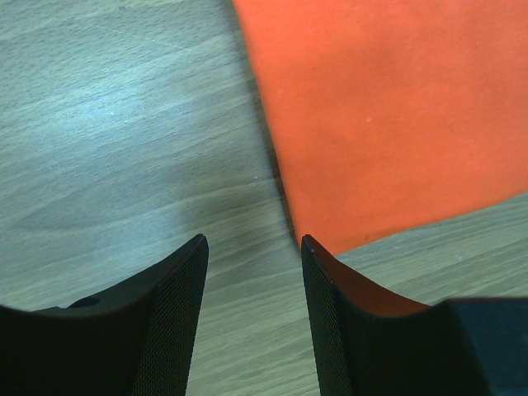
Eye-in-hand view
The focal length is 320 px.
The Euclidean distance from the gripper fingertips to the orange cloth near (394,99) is 10.4 centimetres.
